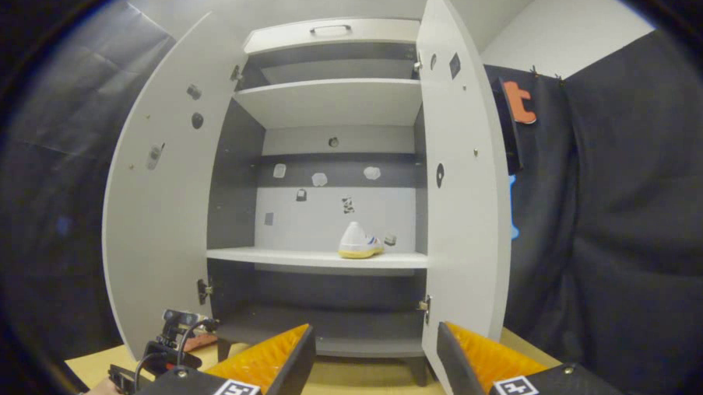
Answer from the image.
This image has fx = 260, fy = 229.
Camera-to-spot at pixel 457,342 range? Answer in a sentence. The spot at pixel 457,342 sits about 103 millimetres away.
I need to know which of the spot at pixel 304,309 and the spot at pixel 281,343 is farther from the camera. Answer in a sentence. The farther one is the spot at pixel 304,309.
Is the spot at pixel 230,222 or is the spot at pixel 335,150 the farther one from the camera? Answer in a sentence. The spot at pixel 335,150 is further away.
depth from camera for the spot at pixel 564,230
Tell me briefly. Somewhere near 751 millimetres.
Can you tell if the spot at pixel 578,187 is more than 1800 millimetres away from the camera? nope
What's the distance between the spot at pixel 281,343 and the spot at pixel 230,222? Tell me briefly. 567 millimetres
